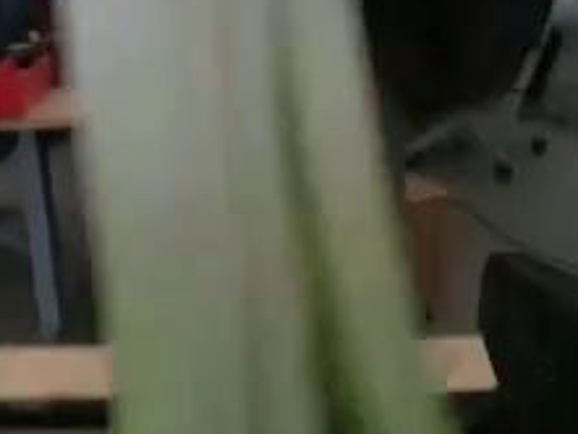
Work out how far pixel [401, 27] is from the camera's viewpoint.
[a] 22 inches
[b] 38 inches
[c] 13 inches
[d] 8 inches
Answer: d
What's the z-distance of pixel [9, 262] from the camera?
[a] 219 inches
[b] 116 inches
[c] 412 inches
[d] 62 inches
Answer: b
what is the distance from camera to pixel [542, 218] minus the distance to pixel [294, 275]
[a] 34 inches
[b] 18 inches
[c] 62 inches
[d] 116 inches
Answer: d
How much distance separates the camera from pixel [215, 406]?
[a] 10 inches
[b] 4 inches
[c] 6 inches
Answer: c
